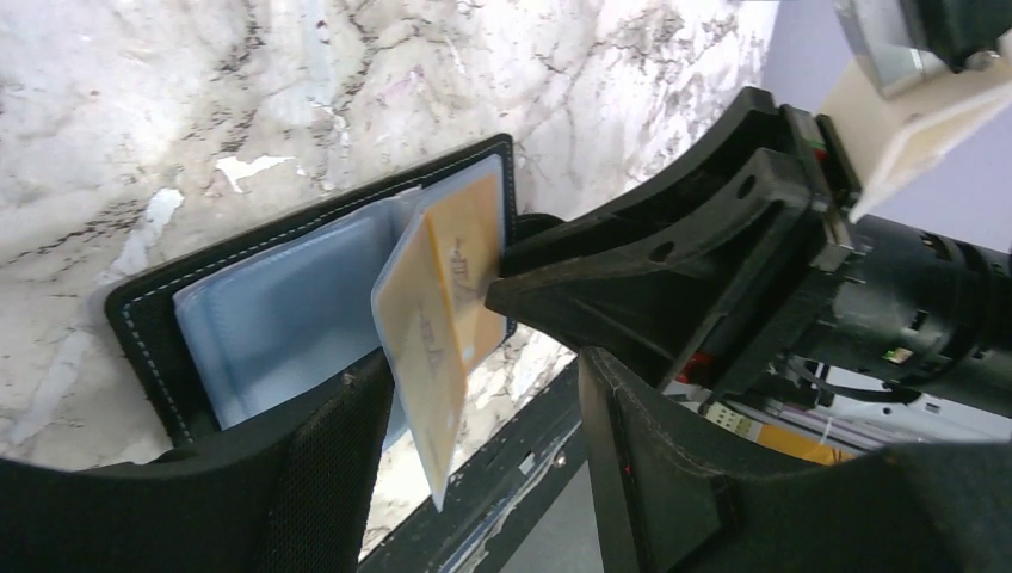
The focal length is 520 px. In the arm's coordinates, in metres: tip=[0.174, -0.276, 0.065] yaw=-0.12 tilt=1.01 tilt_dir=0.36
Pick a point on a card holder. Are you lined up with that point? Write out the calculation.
Card holder: at (142, 309)
Going straight down, the gripper lands at: (412, 327)
Error right in the image ≈ -0.062 m
Error up in the image ≈ 0.027 m
Image right, in the arm's axes = (cos(yaw), sin(yaw)) = (cos(-0.12), sin(-0.12)) = (0.993, -0.120)
Image up, in the arm's axes = (-sin(yaw), cos(yaw)) = (0.120, 0.993)
Move = error right * image right + error up * image up = -0.062 * (0.993, -0.120) + 0.027 * (0.120, 0.993) = (-0.058, 0.034) m
New position = tip + move = (0.174, -0.276) + (-0.058, 0.034) = (0.116, -0.242) m
Length of the move = sqrt((-0.058)^2 + 0.034^2) = 0.067 m
Lined up (within 0.02 m)? 0.067 >= 0.02, so no
